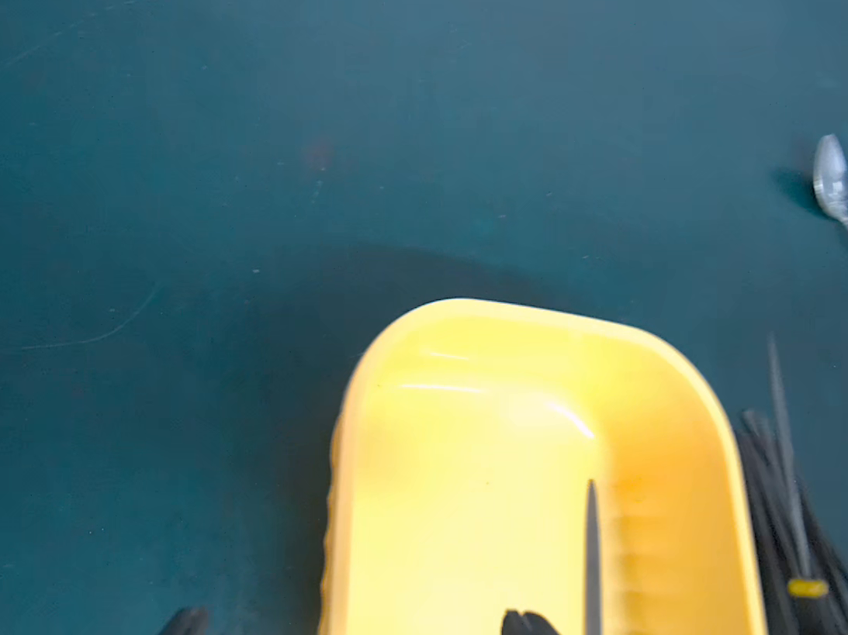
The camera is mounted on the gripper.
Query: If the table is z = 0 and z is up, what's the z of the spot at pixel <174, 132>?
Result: Relative to the table, the height of the spot at pixel <174, 132> is 0.0cm.
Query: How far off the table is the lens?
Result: The camera is 22.4cm above the table.
